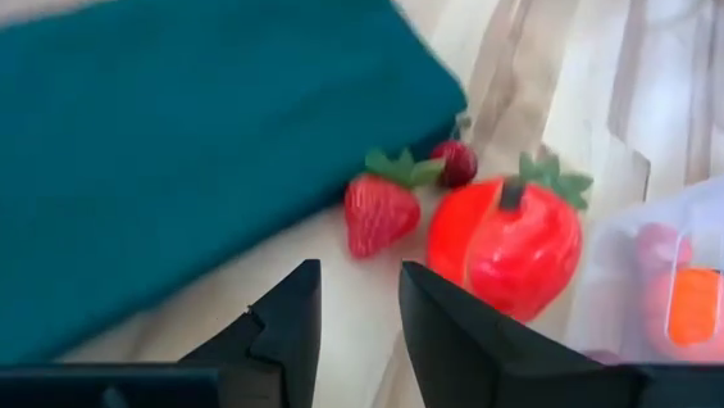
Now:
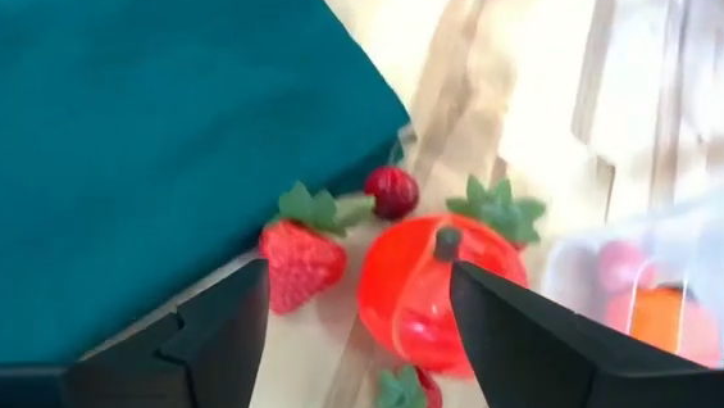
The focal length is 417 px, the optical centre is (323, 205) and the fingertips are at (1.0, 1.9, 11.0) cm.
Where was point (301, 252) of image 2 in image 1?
[384, 201]
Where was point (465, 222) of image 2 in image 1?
[526, 182]
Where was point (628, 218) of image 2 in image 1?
[665, 198]
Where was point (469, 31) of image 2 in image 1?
[515, 36]
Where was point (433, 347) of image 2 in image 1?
[501, 284]
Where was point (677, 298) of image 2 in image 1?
[715, 272]
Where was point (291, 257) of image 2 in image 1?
[376, 204]
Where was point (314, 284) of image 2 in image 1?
[396, 227]
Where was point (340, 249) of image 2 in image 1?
[416, 203]
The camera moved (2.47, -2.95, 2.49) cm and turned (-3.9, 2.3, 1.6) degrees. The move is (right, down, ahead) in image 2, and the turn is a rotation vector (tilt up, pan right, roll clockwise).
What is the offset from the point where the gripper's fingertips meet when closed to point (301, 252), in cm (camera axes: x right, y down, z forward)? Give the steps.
Same point in image 1: (384, 201)
Lens distortion: small
Corrected for the turn = (384, 201) rotated by (3.9, -2.3, -1.6) degrees = (367, 171)
Parallax in y = 171 - 252 = -81 px
Pixels from centre = 171 - 205 = -34 px
Depth = (focal length * move down - pixels from centre * move ahead) / parallax = (417 * (-2.95) - (-34) * 2.49) / (-81) = (-1230.15 - (-84.66)) / (-81) = -1145.49 / (-81) = 14.1 cm
Right of the camera = (x - centre x) * depth / focal length = (301 - 323) * 14.1 / 417 = -0.7 cm
Down from the camera = (y - centre y) * depth / focal length = (252 - 205) * 14.1 / 417 = 1.6 cm
Offset = (right, down, depth) - fingertips = (-0.7, 1.6, 14.1) - (1.0, 1.9, 11.0) = (-1.7, -0.3, 3.1) cm
If I closed now, would that point be between the fingertips? no
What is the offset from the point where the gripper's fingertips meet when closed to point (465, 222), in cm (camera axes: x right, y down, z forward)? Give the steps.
Same point in image 1: (526, 182)
Lens distortion: small
Corrected for the turn = (526, 182) rotated by (3.9, -2.3, -1.6) degrees = (506, 149)
Parallax in y = 149 - 222 = -73 px
Pixels from centre = 149 - 205 = -56 px
Depth = (focal length * move down - pixels from centre * move ahead) / parallax = (417 * (-2.95) - (-56) * 2.49) / (-73) = (-1230.15 - (-139.44)) / (-73) = -1090.71 / (-73) = 14.9 cm
Right of the camera = (x - centre x) * depth / focal length = (465 - 323) * 14.9 / 417 = 5.1 cm
Down from the camera = (y - centre y) * depth / focal length = (222 - 205) * 14.9 / 417 = 0.6 cm
Offset = (right, down, depth) - fingertips = (5.1, 0.6, 14.9) - (1.0, 1.9, 11.0) = (4.1, -1.3, 3.9) cm
If I closed now, would that point be between the fingertips? no
